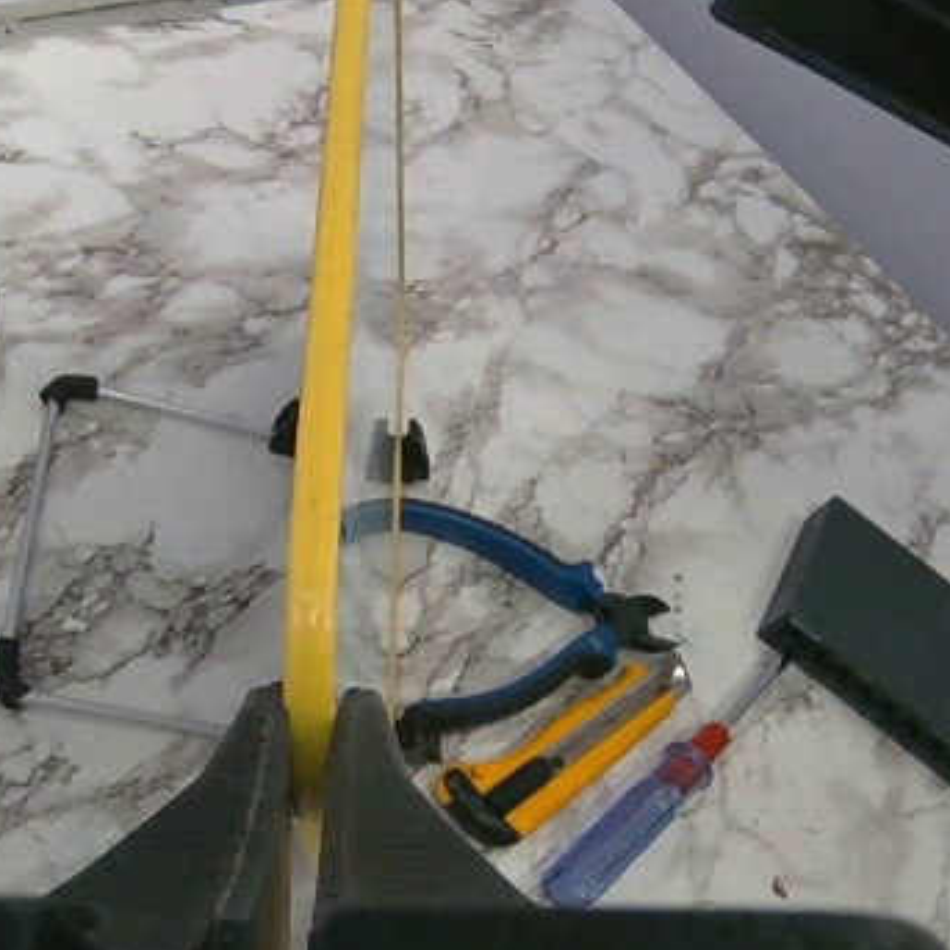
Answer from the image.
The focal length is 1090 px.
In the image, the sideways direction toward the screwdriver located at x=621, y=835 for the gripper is right.
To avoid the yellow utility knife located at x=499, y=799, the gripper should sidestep left.
